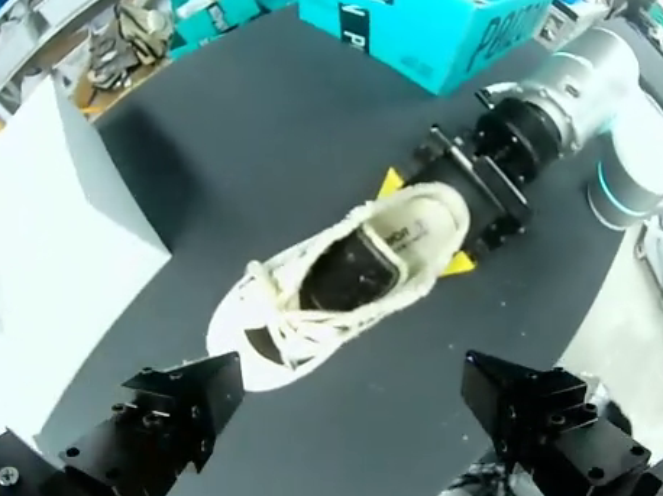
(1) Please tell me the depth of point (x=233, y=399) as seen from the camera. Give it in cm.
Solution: 9.5
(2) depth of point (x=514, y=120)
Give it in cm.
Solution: 18.5
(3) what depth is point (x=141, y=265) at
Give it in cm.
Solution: 25.8
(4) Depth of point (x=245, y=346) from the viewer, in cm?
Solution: 21.1
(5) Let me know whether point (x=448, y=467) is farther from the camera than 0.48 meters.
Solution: No.
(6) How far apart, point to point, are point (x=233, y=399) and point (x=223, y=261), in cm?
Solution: 21.5
